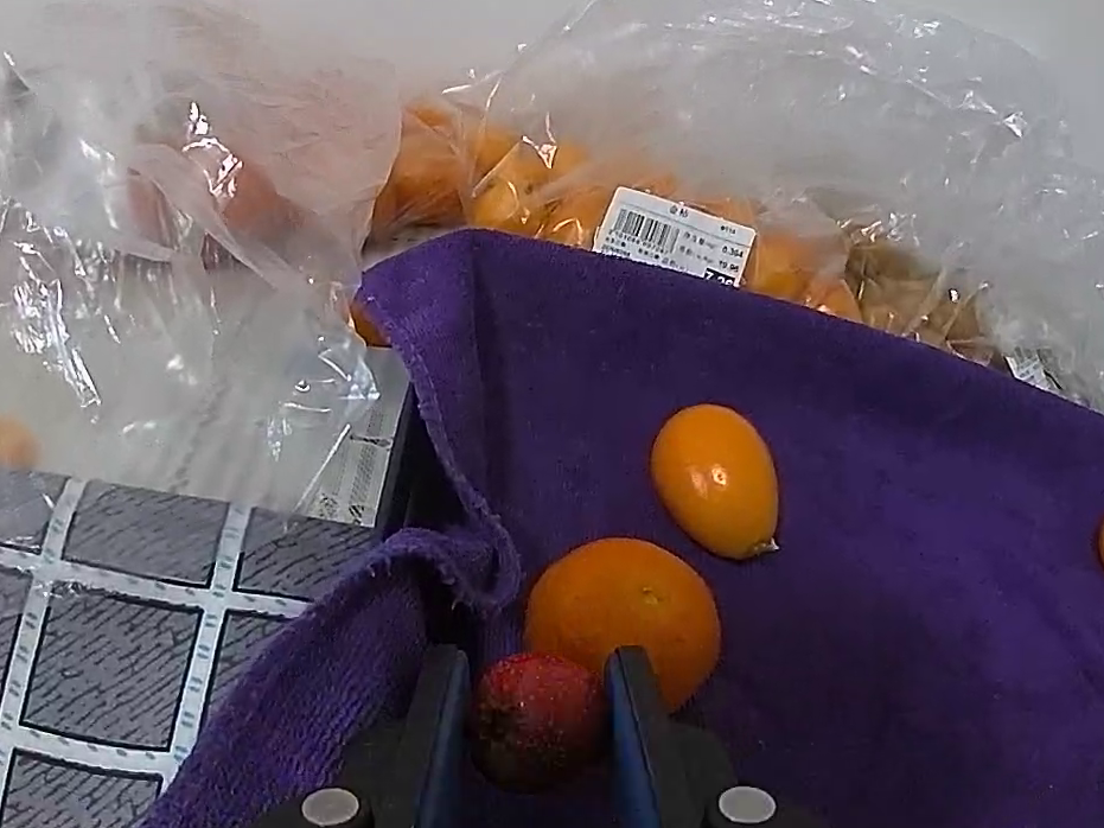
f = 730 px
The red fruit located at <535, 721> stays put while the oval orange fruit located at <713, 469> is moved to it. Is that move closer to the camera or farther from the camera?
Closer
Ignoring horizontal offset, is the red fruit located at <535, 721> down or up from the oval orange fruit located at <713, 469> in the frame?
Down
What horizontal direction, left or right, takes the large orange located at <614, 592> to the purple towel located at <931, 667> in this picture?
Right
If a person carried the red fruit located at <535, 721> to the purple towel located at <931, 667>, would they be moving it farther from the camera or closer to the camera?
Farther
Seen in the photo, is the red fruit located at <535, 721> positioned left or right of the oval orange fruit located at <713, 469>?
Left
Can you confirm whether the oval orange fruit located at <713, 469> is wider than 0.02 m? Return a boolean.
True
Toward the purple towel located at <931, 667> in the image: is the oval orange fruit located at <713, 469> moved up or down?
Down
